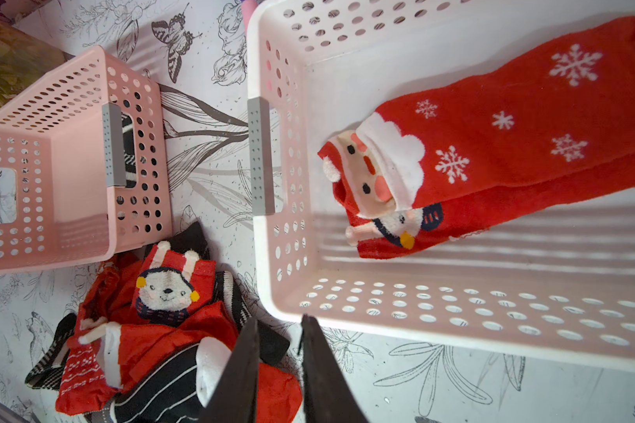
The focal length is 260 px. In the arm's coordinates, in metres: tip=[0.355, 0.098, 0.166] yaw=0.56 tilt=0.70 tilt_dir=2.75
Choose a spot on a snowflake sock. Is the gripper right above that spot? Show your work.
Snowflake sock: pixel (488, 140)
Where the gripper would land: (356, 260)
Error right in the picture ≈ 0.091 m
Error up in the picture ≈ 0.086 m
Picture right, in the arm's axes = (cos(yaw), sin(yaw)) = (cos(0.56), sin(0.56)) = (0.847, 0.531)
Picture up, in the arm's axes = (-sin(yaw), cos(yaw)) = (-0.531, 0.847)
Move = error right × picture right + error up × picture up = 0.091 × (0.847, 0.531) + 0.086 × (-0.531, 0.847) = (0.031, 0.121) m
Goal = tip + move = (0.355, 0.098) + (0.031, 0.121) = (0.386, 0.219) m
Distance to move = √(0.031² + 0.121²) = 0.125 m
Lined up (within 0.02 m)? 0.125 ≥ 0.02, so no
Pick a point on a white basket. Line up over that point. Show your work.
White basket: pixel (438, 18)
Where the gripper would land: (356, 260)
Error right in the picture ≈ 0.068 m
Error up in the picture ≈ 0.182 m
Picture right, in the arm's axes = (cos(yaw), sin(yaw)) = (cos(0.56), sin(0.56)) = (0.847, 0.531)
Picture up, in the arm's axes = (-sin(yaw), cos(yaw)) = (-0.531, 0.847)
Move = error right × picture right + error up × picture up = 0.068 × (0.847, 0.531) + 0.182 × (-0.531, 0.847) = (-0.039, 0.190) m
Goal = tip + move = (0.355, 0.098) + (-0.039, 0.190) = (0.316, 0.288) m
Distance to move = √((-0.039)² + 0.190²) = 0.194 m
Lined up before the move (within 0.02 m)? 0.194 ≥ 0.02, so no
